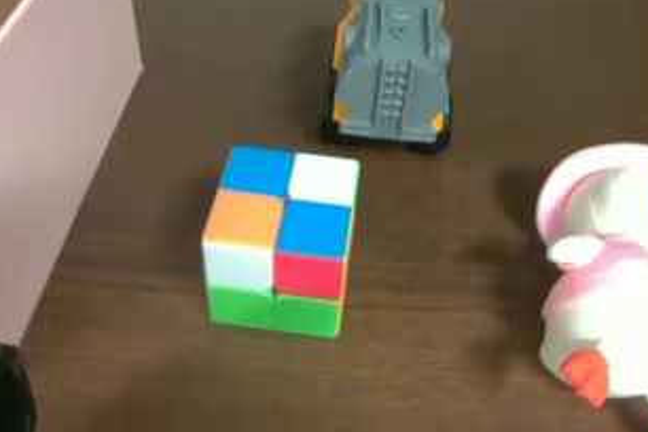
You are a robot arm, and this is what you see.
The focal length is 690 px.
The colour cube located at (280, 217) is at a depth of 243 mm.
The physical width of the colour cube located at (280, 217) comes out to 50 mm.
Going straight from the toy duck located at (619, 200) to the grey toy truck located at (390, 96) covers 104 mm.
